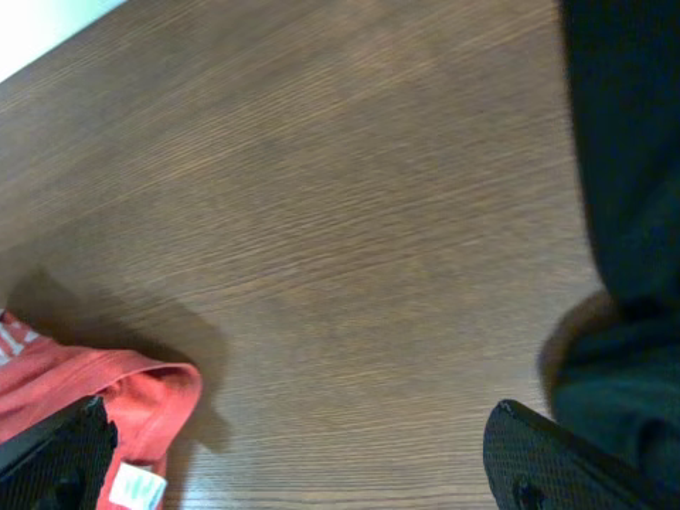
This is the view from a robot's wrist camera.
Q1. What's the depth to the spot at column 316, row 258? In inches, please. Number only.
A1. 12.2

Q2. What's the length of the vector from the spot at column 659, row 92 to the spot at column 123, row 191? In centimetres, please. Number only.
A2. 35.2

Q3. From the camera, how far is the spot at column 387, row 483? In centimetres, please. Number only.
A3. 30.2

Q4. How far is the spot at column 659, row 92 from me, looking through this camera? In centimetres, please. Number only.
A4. 24.3

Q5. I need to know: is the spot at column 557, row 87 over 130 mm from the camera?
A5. Yes

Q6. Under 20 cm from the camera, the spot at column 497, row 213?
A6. No

